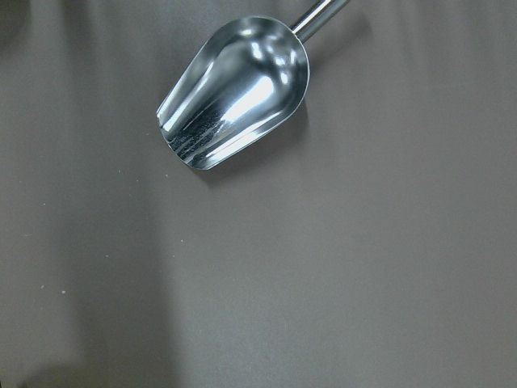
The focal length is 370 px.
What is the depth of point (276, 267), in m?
0.36
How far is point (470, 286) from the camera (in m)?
0.37
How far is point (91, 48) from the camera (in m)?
0.35
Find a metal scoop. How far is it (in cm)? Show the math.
Pixel: (237, 90)
Opposite edges: (216, 31), (296, 111)
Apparent span = sqrt((296 - 216)**2 + (111 - 31)**2) = 113 px
Physical span ~ 9.6 cm
Depth = focal length * physical span / apparent span = 370 * 9.6 / 113 = 31.4 cm
